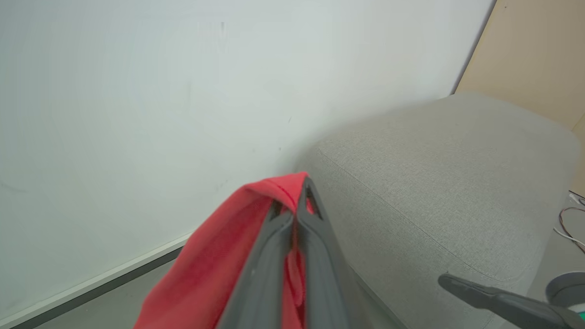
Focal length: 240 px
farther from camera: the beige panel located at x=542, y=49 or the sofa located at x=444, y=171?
It would be the beige panel.
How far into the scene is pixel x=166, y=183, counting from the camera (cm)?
52.3 cm from the camera.
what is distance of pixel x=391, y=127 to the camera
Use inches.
Estimated at 27.1 in.
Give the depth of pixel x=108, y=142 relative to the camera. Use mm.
That's 406 mm.
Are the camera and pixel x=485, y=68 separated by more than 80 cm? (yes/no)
Yes
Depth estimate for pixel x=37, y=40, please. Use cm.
Around 28.5 cm.
